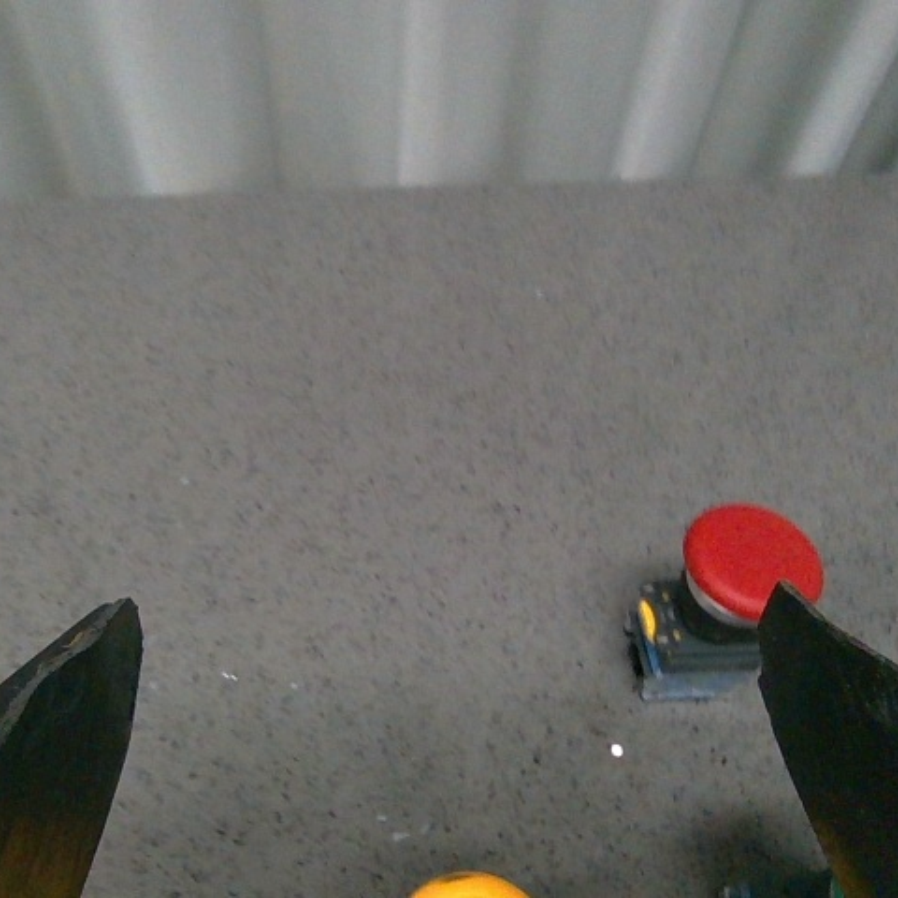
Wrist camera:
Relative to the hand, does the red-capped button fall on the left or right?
right
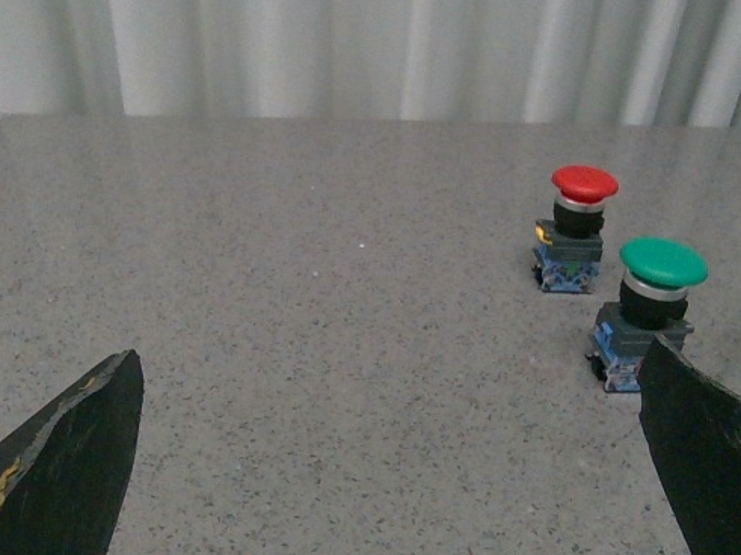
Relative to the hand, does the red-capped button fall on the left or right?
right
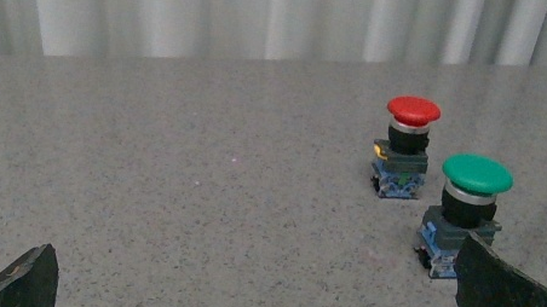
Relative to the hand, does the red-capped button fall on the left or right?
right
